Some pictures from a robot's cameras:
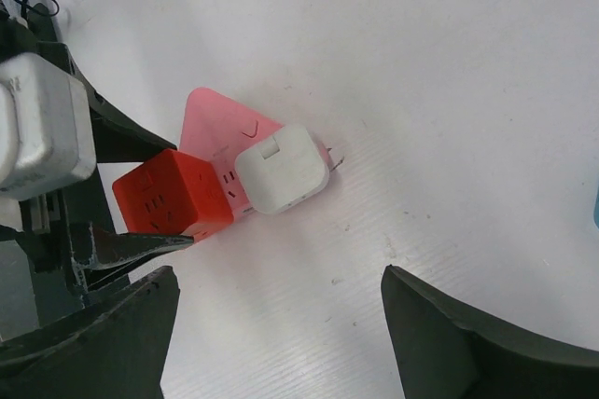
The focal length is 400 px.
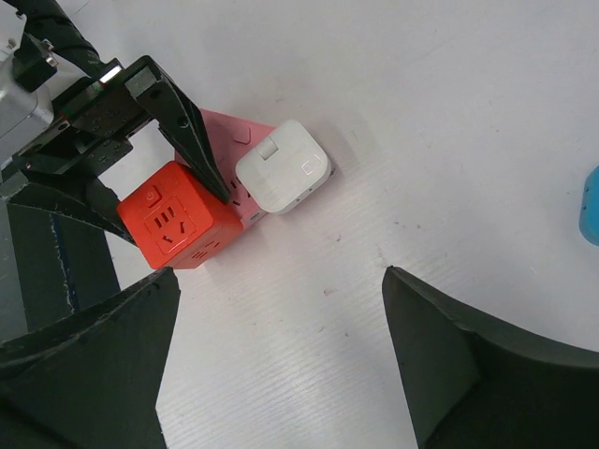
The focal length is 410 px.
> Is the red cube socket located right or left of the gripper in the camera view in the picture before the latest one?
Left
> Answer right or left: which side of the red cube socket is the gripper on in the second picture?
Right
